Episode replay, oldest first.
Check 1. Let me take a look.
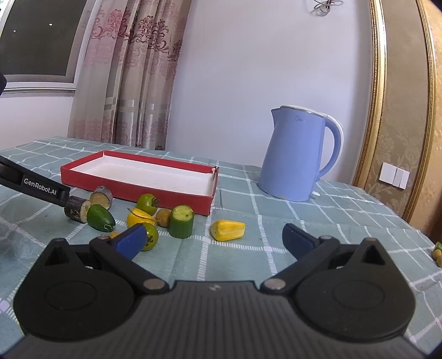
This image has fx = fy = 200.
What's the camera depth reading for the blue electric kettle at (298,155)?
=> Looking through the camera, the blue electric kettle at (298,155) is about 46.5 cm away.
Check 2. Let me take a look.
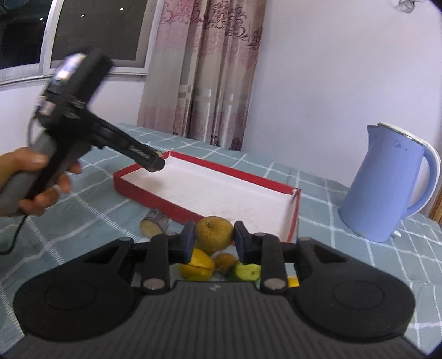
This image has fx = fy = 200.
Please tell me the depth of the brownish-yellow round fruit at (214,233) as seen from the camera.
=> Looking through the camera, the brownish-yellow round fruit at (214,233) is about 13.0 cm away.
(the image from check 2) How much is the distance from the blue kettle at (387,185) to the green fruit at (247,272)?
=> The straight-line distance between the blue kettle at (387,185) and the green fruit at (247,272) is 32.3 cm.
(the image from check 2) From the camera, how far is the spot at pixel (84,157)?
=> Along the camera's viewing axis, the spot at pixel (84,157) is 46.5 cm out.
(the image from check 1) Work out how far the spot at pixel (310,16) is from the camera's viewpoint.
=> The range from the camera to the spot at pixel (310,16) is 85.6 cm.
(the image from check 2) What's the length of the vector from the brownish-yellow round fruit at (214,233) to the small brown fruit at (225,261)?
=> The distance from the brownish-yellow round fruit at (214,233) to the small brown fruit at (225,261) is 11.8 cm.
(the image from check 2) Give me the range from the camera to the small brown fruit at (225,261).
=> Judging by eye, the small brown fruit at (225,261) is 22.8 cm from the camera.
